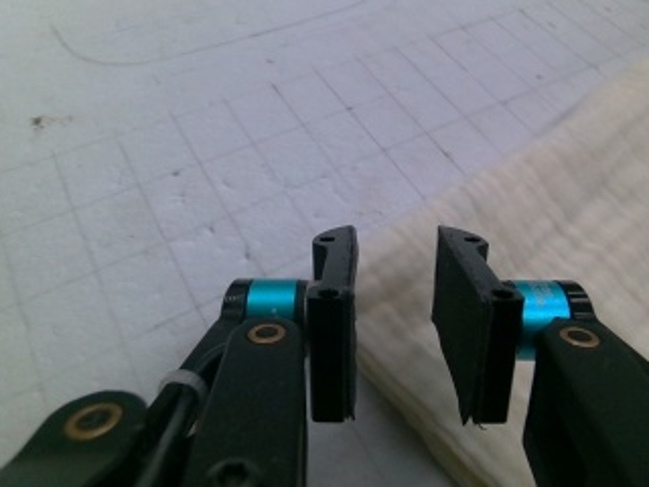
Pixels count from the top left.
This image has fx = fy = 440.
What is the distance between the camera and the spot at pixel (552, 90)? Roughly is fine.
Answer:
It's about 18 centimeters away.
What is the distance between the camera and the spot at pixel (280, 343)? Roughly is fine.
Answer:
It's about 7 centimeters away.
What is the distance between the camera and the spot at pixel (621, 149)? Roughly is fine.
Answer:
It's about 17 centimeters away.
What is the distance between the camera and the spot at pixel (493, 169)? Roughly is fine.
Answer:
It's about 16 centimeters away.
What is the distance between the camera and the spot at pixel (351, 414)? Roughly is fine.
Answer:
It's about 8 centimeters away.
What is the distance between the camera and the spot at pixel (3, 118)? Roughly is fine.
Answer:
It's about 15 centimeters away.
